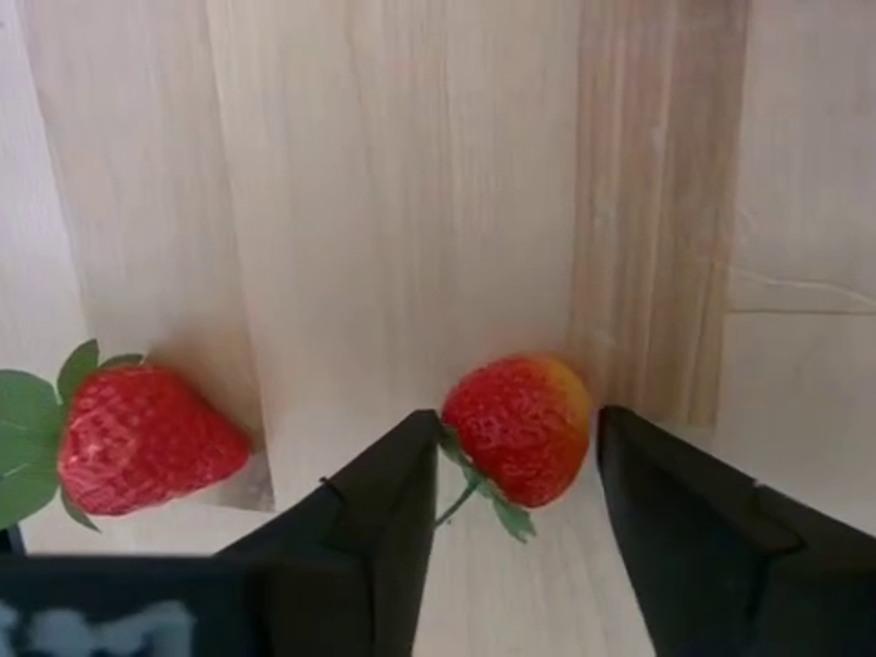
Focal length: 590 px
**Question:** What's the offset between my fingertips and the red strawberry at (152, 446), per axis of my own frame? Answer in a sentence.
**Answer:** The move is 6.9 cm left, 0.3 cm down and 0.0 cm back.

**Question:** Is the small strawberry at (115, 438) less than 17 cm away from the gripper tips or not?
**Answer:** Yes

